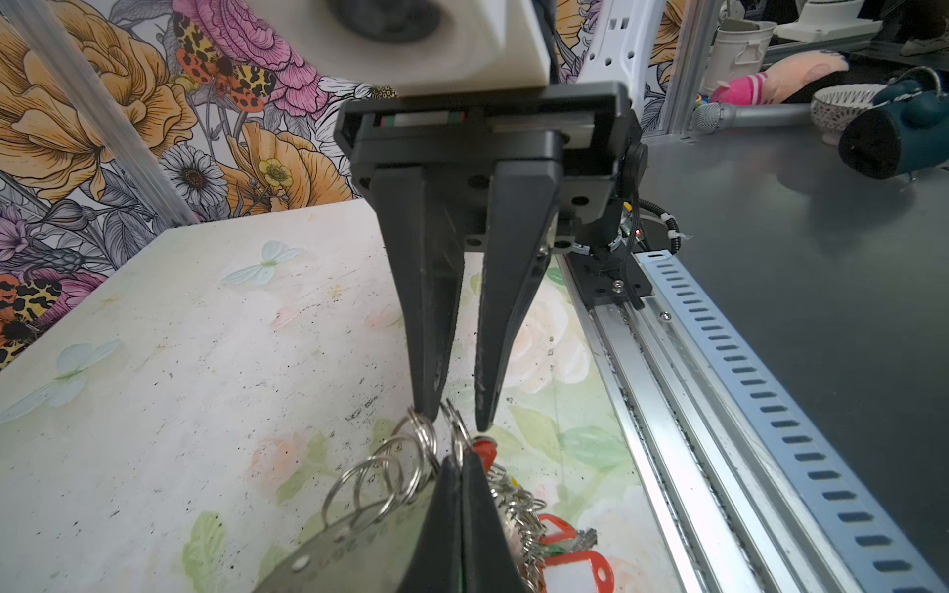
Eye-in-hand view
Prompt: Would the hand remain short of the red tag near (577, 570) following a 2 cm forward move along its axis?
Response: yes

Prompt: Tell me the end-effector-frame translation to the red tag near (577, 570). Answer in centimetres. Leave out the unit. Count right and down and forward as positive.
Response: [7.0, 14.4, 4.5]

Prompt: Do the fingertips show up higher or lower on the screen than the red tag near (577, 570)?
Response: higher

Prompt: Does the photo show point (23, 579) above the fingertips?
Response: no

